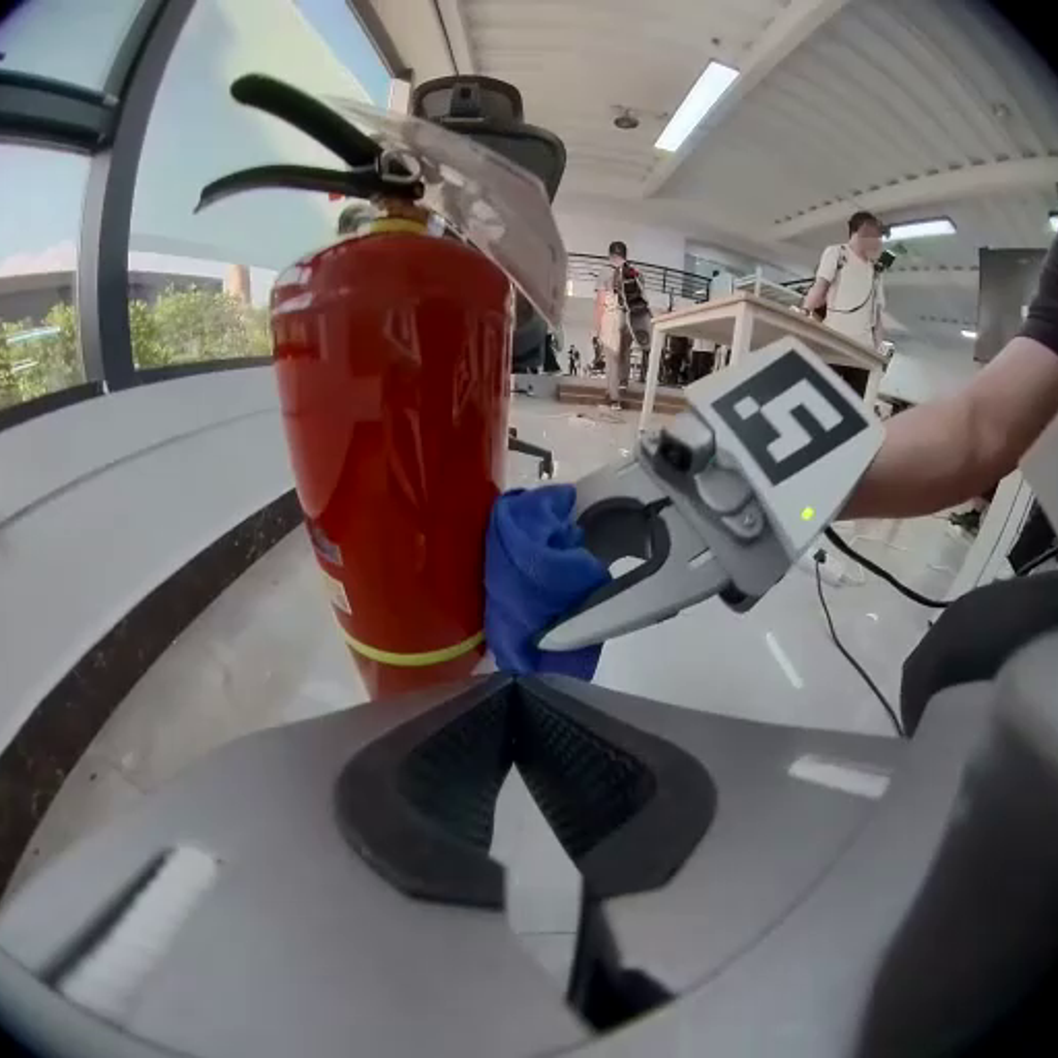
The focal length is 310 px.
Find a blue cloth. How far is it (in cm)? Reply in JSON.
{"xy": [540, 571], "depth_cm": 13.8}
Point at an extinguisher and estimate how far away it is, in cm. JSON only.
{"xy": [393, 325], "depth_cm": 10.0}
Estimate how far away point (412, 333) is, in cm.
10.3
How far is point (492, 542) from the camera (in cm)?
14.7
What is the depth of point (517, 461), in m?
1.204
